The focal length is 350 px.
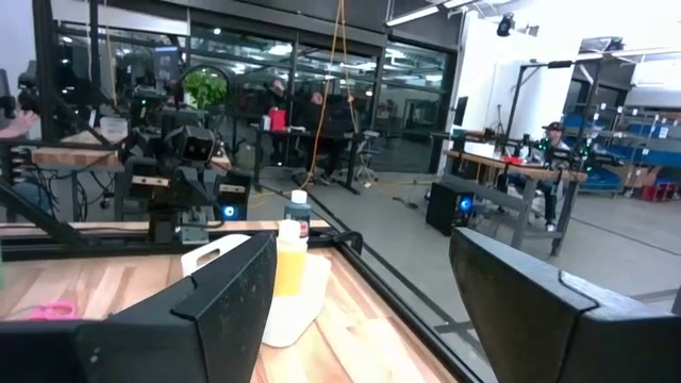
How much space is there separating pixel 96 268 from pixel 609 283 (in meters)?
3.655

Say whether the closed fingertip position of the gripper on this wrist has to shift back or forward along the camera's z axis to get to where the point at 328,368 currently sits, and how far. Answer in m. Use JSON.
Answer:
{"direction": "forward", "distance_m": 0.326}

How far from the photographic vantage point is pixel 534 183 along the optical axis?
9.929ft

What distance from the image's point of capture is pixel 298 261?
0.440 m

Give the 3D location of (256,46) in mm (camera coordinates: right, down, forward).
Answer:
(-1130, -1991, 4733)

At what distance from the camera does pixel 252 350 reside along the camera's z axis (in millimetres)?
85

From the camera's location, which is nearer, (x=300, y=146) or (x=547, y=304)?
(x=547, y=304)

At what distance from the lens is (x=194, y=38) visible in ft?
14.828

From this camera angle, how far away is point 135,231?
0.720 m

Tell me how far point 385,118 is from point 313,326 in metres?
5.318

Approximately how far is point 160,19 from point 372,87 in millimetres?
2965

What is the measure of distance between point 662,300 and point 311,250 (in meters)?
3.387

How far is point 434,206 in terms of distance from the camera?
148.90 inches

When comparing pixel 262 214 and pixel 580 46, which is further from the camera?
pixel 580 46

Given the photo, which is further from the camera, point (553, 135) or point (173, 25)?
point (173, 25)

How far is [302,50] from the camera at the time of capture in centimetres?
494.1

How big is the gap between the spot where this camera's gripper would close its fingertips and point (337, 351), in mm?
410

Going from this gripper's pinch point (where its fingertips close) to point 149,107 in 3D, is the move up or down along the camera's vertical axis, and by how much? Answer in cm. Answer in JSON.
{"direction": "up", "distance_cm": 40.0}

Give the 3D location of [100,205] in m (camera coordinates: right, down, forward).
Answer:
(-1.306, 0.078, 1.878)

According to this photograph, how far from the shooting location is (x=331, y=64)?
5059 mm

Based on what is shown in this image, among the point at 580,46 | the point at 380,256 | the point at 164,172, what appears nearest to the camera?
the point at 164,172

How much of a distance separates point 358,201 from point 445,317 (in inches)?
100.35

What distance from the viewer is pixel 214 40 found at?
15.063 ft

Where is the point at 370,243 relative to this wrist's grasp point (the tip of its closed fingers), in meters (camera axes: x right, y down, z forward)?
(0.288, 0.471, 3.198)

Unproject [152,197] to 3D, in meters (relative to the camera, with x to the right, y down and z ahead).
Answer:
(-0.271, 0.008, 0.501)

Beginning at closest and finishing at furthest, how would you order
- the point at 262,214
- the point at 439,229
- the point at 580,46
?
the point at 262,214
the point at 439,229
the point at 580,46

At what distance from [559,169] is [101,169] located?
3.468m
